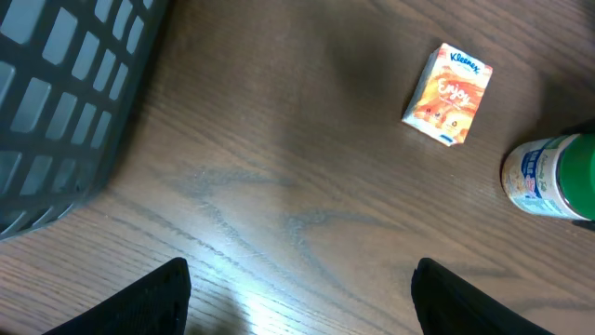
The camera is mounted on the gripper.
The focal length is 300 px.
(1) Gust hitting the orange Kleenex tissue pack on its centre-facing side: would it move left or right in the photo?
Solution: Right
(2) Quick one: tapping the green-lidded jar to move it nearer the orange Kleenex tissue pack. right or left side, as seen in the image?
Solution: Right
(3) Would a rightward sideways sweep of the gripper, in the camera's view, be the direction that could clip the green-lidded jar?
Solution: Yes
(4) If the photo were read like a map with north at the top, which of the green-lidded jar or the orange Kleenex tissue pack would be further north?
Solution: The orange Kleenex tissue pack
